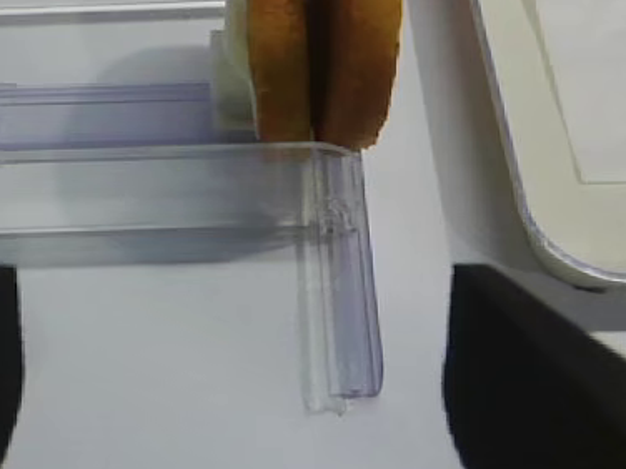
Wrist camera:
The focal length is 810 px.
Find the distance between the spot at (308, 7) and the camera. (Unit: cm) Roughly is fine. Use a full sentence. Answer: The z-distance from the camera to the spot at (308, 7) is 29cm.
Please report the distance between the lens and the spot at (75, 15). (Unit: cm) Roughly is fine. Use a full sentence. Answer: From the viewpoint of this photo, the spot at (75, 15) is 37cm away.
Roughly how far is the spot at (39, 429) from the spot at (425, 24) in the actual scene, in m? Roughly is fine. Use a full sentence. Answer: Going straight from the spot at (39, 429) to the spot at (425, 24) covers 0.24m.
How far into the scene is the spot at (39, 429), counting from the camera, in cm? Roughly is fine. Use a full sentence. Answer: The z-distance from the camera to the spot at (39, 429) is 28cm.
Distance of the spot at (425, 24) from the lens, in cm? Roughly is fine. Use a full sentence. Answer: The range from the camera to the spot at (425, 24) is 37cm.
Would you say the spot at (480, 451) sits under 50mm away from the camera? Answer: Nope
